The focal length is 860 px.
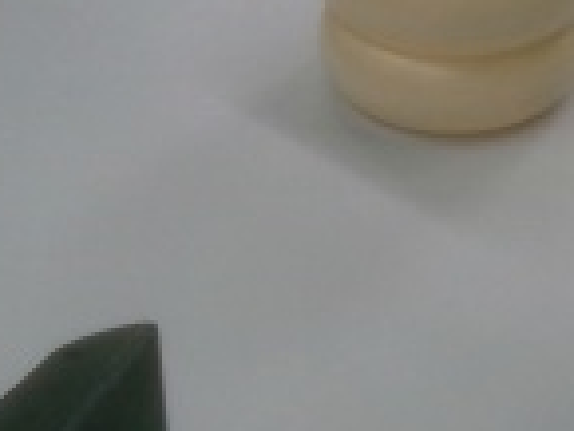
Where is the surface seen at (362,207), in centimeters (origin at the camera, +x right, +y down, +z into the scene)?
(2.6, -0.2, 29.7)

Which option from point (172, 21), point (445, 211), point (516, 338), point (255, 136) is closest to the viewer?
point (516, 338)

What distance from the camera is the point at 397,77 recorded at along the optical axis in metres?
0.309

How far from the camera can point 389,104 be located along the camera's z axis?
0.318 metres

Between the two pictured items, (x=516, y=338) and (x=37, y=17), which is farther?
(x=37, y=17)

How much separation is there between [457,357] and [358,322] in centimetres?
3.2

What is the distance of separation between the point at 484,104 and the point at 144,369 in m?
0.237

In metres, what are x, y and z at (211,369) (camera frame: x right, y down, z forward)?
(-0.021, 0.045, 0.251)

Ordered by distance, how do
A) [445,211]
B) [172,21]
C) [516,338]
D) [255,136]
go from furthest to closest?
1. [172,21]
2. [255,136]
3. [445,211]
4. [516,338]

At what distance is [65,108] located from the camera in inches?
13.98

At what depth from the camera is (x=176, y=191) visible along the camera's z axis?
1.026 ft

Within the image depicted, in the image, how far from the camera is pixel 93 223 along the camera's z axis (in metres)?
0.303

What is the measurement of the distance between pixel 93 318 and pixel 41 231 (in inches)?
1.85

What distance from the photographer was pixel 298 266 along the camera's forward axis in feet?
0.916

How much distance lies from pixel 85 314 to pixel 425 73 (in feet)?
0.458

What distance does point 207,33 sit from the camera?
0.390 meters

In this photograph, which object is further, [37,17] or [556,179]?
[37,17]

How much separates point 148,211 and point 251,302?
0.191 ft

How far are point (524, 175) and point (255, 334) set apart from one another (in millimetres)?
115

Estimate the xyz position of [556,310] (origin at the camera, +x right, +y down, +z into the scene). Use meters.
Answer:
(0.082, 0.029, 0.254)

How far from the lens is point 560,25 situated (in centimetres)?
29.4

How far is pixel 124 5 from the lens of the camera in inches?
16.29

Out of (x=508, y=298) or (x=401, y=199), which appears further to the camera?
(x=401, y=199)
